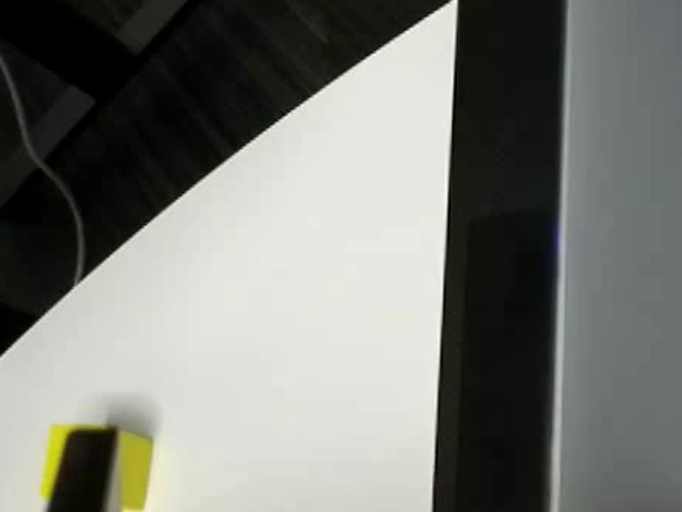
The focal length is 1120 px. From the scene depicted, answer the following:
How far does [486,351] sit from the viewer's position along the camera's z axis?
0.362 metres

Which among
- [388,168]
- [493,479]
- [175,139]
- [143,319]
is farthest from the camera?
[175,139]

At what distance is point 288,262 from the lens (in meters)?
0.432

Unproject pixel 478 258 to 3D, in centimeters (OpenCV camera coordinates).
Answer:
(4.4, 0.1, 37.6)

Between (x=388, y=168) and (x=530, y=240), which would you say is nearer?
(x=530, y=240)

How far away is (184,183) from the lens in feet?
4.998

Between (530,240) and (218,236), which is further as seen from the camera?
(218,236)

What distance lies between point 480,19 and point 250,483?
0.186m

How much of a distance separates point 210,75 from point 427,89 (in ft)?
3.886

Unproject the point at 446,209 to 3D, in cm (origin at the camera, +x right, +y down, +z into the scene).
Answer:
(3.5, -1.5, 39.2)

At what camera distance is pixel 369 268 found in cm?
41.0

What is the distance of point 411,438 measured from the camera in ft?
1.234

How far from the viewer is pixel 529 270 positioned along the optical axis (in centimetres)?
36.6

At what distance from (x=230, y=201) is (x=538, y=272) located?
0.484ft

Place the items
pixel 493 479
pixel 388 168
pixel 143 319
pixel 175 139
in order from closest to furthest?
pixel 493 479, pixel 388 168, pixel 143 319, pixel 175 139

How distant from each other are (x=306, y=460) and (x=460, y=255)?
9.0cm

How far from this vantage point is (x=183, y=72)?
1.605m

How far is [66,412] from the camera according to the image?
46.6 cm

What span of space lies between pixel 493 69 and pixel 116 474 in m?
0.290

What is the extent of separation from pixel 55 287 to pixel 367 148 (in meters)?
1.228

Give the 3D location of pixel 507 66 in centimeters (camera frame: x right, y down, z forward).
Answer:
(5.6, -6.5, 40.0)

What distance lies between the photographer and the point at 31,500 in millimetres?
458

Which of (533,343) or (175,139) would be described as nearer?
(533,343)
